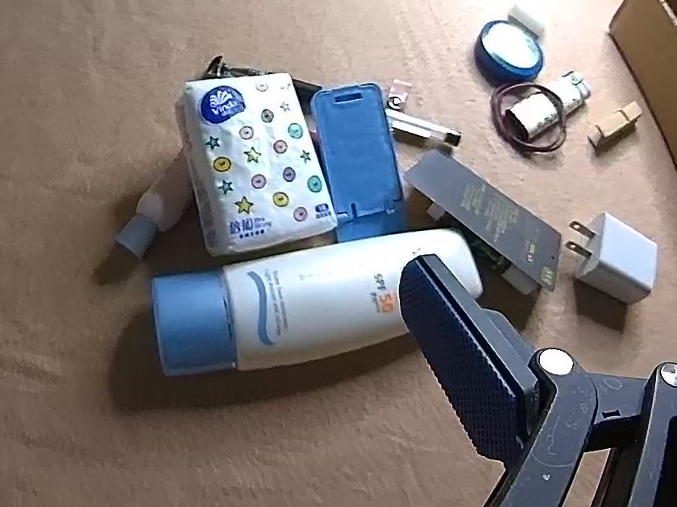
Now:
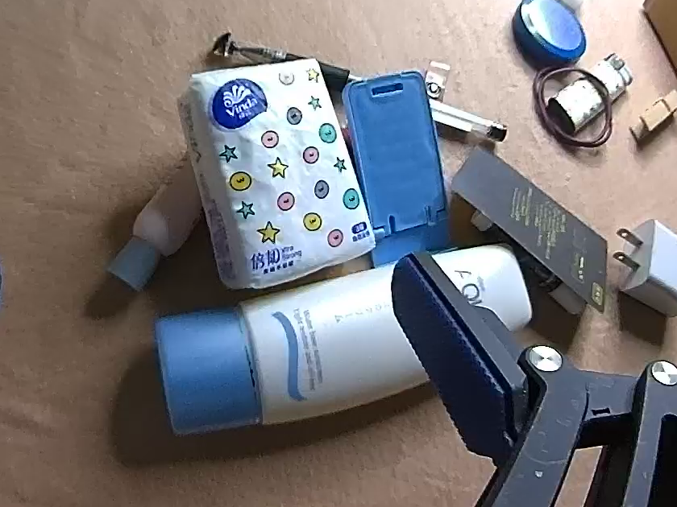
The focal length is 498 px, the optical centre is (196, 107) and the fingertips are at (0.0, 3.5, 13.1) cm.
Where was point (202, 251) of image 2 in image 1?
[192, 226]
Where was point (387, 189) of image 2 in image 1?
[347, 179]
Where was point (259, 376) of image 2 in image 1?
[235, 325]
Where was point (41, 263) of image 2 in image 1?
[59, 237]
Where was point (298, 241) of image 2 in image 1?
[268, 214]
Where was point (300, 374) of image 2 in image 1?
[268, 322]
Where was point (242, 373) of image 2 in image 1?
[222, 324]
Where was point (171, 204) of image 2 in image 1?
[168, 188]
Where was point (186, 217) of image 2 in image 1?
[180, 199]
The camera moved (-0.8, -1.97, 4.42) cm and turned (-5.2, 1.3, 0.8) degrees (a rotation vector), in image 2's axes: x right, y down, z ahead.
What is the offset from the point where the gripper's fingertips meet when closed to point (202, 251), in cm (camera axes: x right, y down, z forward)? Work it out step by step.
In image 1: (192, 226)
Lens distortion: small
Corrected for the turn = (192, 226) rotated by (5.2, -1.3, -0.8) degrees = (182, 179)
Shift in y = 179 - 251 = -72 px
Pixels from centre = 179 - 107 = 72 px
Depth = (focal length * move down - pixels from centre * move ahead) / shift = (498 * (-1.97) - 72 * 4.42) / (-72) = (-981.06 - 318.24) / (-72) = -1299.3 / (-72) = 18.0 cm
Right of the camera: about 0.2 cm
Down from the camera: about 5.4 cm
From the fingertips = (right, down, depth) - fingertips = (0.2, 5.4, 18.0) - (0.0, 3.5, 13.1) = (0.2, 1.9, 4.9) cm
Between the fingers? no
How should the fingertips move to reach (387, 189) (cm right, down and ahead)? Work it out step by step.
In image 1: (347, 179)
Lens distortion: small
Corrected for the turn = (347, 179) rotated by (5.2, -1.3, -0.8) degrees = (334, 131)
Shift in y = 131 - 189 = -58 px
Pixels from centre = 131 - 107 = 24 px
Depth = (focal length * move down - pixels from centre * move ahead) / shift = (498 * (-1.97) - 24 * 4.42) / (-58) = (-981.06 - 106.08) / (-58) = -1087.14 / (-58) = 18.7 cm
Right of the camera: about 7.7 cm
Down from the camera: about 3.3 cm
From the fingertips = (right, down, depth) - fingertips = (7.7, 3.3, 18.7) - (0.0, 3.5, 13.1) = (7.7, -0.2, 5.6) cm
Between the fingers? no
